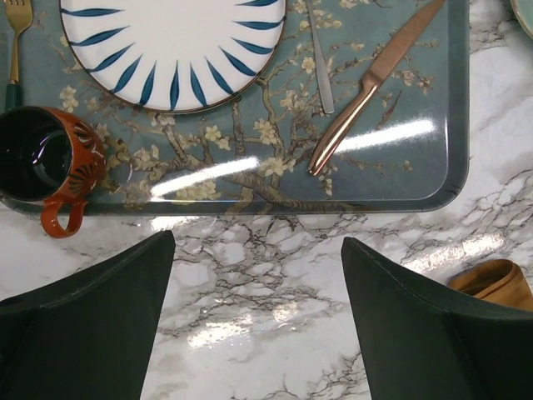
Quick one: is the copper knife at pixel column 375, row 83 right or left of the gripper in the frame?
Answer: right
Determine if the orange mug at pixel column 46, row 158 sits right or left of the copper knife at pixel column 375, row 83 in the picture.
Answer: left
Looking at this shot, are the fingertips on the right side of the floral tray at pixel column 250, row 179?
Answer: yes
Would the fingertips undershoot the level of the floral tray at pixel column 250, row 179 were the gripper moved 0.3 m forward along its axis?
Answer: no
The copper knife at pixel column 375, row 83 doesn't move. Which direction in the frame, up or down, does the floral tray at pixel column 250, row 179 have to travel to reach it?
Answer: up
